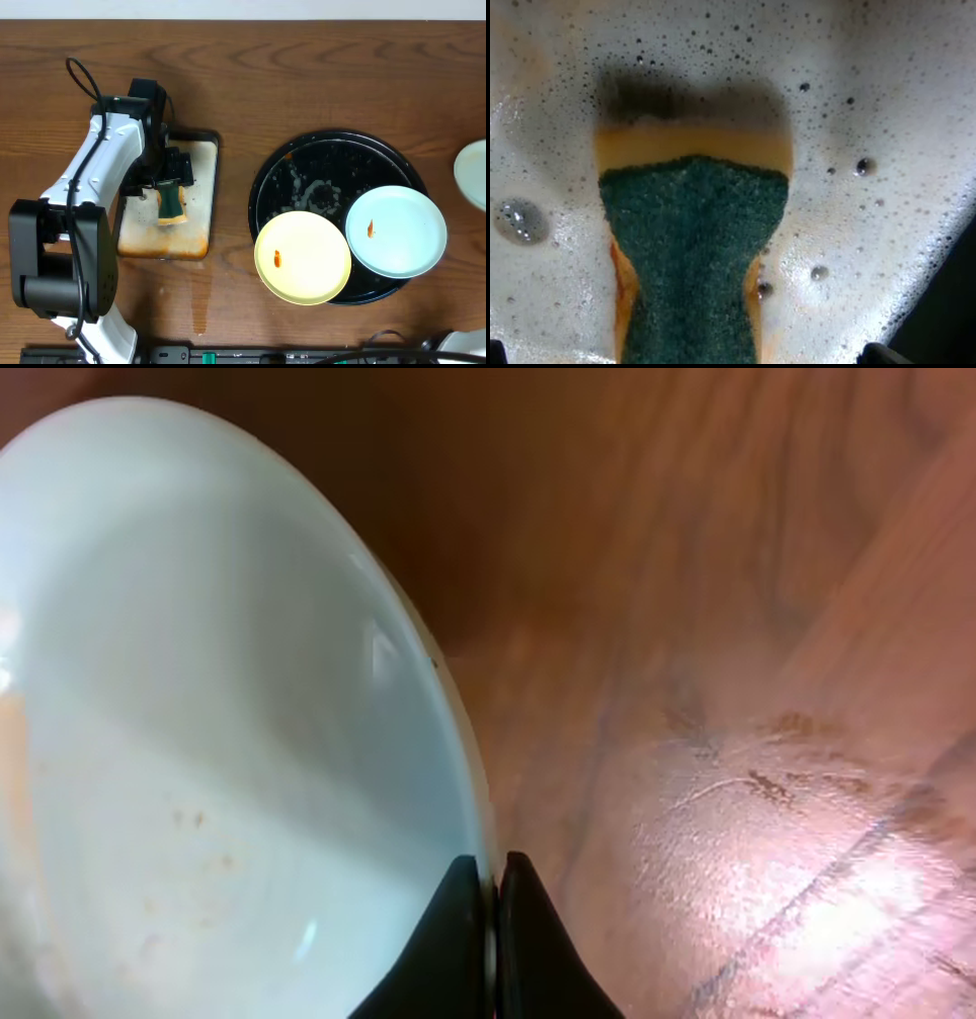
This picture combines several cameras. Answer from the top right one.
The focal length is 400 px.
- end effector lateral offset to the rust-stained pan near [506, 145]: 51 millimetres left
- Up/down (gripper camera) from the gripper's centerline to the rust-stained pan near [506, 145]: up
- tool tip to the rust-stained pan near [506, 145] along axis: 46 millimetres
